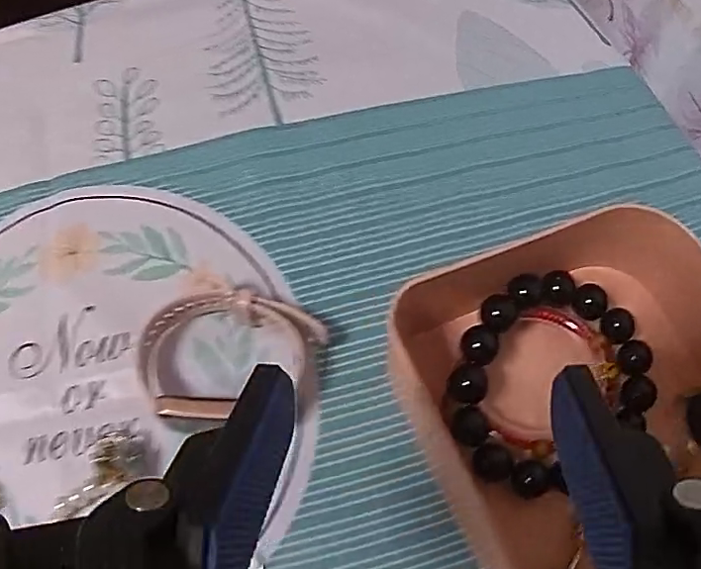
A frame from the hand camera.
**Depth to the spot at pixel (307, 183), please.
1: 13.6 cm
2: 6.4 cm
3: 28.6 cm**
3

**At what distance from the camera does the spot at pixel (318, 393) appear?
1: 5.8 cm
2: 11.7 cm
3: 47.7 cm
4: 23.7 cm**
4

**distance from camera to the spot at pixel (186, 9)?
1: 17.0 cm
2: 35.2 cm**
2

**Checking: how far is the spot at pixel (307, 183) from the spot at pixel (315, 43)?
1: 40.8 cm
2: 16.4 cm
3: 25.9 cm
4: 10.4 cm**
4

**Distance from camera: which is greater, the spot at pixel (551, 80) or the spot at pixel (392, 398)?
1: the spot at pixel (392, 398)
2: the spot at pixel (551, 80)**
2

**Depth of the spot at pixel (263, 257) from the viewer?
1: 13.6 cm
2: 7.0 cm
3: 26.6 cm
4: 52.1 cm**
3

**Next, the distance between the spot at pixel (551, 80) and the spot at pixel (186, 9).
1: 23.3 cm
2: 49.5 cm**
1

**distance the spot at pixel (392, 398) and the spot at pixel (318, 393)
1: 4.9 cm
2: 8.4 cm
3: 2.9 cm
4: 14.2 cm**
3

